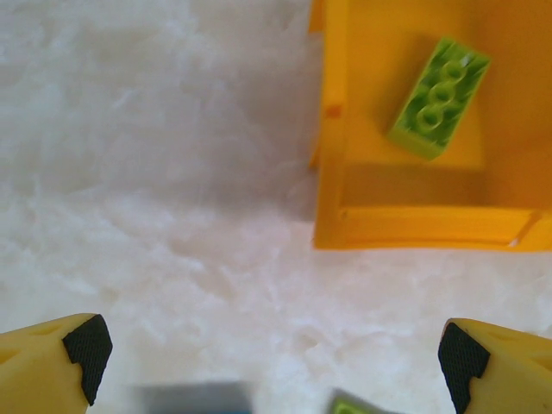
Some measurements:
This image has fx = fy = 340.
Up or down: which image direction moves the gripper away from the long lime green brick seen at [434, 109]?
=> down
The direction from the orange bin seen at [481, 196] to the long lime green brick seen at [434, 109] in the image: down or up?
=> up
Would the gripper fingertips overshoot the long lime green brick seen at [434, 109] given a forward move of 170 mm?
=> yes
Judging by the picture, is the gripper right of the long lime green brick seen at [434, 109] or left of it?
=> left
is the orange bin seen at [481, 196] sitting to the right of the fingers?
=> yes
